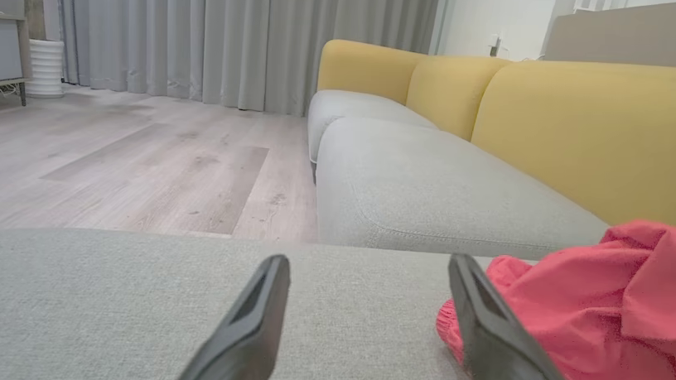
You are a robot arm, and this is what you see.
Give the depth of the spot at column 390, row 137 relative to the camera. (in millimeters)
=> The camera is 1195 mm from the spot at column 390, row 137.
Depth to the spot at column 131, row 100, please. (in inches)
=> Somewhere near 127.7 in.
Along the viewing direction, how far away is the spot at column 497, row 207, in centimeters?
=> The camera is 71.1 cm from the spot at column 497, row 207.
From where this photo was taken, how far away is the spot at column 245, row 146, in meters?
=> I'd say 2.376 m.
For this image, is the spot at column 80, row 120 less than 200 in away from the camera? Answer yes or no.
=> yes
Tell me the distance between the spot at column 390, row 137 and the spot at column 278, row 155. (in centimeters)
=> ~120.6 cm
